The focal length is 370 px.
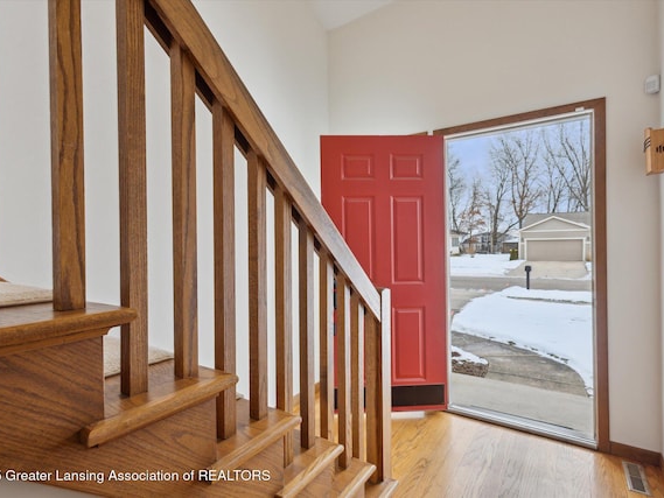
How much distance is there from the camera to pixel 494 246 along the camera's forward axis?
2759 millimetres

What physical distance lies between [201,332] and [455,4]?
2.86 m

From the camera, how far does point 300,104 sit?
3010 millimetres

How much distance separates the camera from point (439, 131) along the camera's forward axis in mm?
2797

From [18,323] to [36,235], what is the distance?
1130mm

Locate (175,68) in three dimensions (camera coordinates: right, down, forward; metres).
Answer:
(-0.33, -0.38, 0.80)

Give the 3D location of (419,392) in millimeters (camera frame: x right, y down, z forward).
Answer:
(651, 1062, 2755)

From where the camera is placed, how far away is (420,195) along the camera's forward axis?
2.78 m

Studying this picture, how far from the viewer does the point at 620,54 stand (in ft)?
7.00

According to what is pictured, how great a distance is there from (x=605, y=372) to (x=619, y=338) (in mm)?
222

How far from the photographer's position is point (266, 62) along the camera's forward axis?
105 inches

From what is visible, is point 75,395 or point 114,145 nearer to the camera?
point 75,395

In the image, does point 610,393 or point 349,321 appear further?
point 610,393

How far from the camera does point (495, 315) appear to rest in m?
2.80

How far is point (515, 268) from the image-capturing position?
2687mm

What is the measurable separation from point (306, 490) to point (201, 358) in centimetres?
120

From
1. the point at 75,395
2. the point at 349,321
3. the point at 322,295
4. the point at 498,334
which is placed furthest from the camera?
the point at 498,334

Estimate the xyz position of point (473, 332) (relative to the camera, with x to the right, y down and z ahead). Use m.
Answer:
(1.11, 0.66, 2.91)

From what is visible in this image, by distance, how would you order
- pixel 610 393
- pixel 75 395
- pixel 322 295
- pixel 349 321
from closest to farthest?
pixel 75 395 → pixel 322 295 → pixel 349 321 → pixel 610 393

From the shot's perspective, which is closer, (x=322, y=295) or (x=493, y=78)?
(x=322, y=295)

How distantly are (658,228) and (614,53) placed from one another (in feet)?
3.45

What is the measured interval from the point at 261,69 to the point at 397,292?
186 centimetres

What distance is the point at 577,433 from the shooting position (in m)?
2.37
